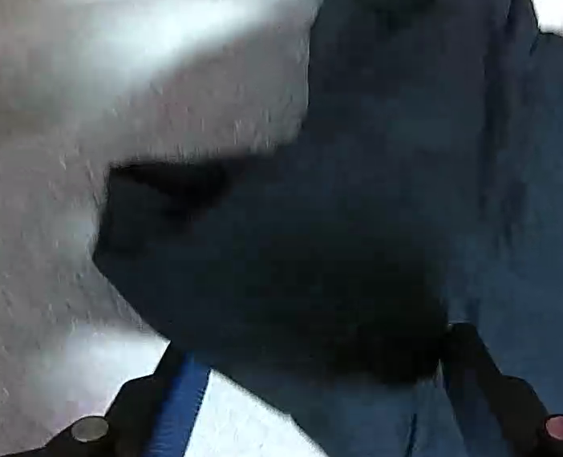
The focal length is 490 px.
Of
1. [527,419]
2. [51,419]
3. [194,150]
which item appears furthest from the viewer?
[194,150]

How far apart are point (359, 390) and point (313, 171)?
0.057m

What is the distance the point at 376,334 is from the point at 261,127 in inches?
3.20

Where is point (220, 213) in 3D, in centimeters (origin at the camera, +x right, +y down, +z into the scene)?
(-1.4, -0.3, 11.6)

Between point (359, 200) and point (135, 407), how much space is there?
3.00 inches

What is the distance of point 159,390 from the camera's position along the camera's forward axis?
92mm

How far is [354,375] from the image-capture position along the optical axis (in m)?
0.118

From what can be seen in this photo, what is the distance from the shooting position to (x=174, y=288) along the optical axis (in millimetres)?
111

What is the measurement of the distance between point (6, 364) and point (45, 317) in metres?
0.016

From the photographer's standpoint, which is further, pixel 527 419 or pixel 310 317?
pixel 310 317

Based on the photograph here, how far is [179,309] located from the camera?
4.39 inches

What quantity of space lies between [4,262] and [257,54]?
0.354 feet

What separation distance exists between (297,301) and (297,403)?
0.026 metres

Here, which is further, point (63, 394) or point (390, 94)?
point (390, 94)

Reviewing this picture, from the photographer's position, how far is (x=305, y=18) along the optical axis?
18.3 centimetres

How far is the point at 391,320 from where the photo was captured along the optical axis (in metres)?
0.124

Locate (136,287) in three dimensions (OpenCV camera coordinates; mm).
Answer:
(-34, 14, 110)

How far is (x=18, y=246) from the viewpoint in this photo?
107 mm

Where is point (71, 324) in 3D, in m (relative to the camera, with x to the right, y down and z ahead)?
(-0.052, 0.024, 0.113)

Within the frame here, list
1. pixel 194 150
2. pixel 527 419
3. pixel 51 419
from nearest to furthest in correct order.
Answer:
pixel 527 419 < pixel 51 419 < pixel 194 150

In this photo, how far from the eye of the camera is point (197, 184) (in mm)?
132

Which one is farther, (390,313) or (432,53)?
(432,53)

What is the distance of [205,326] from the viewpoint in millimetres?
112
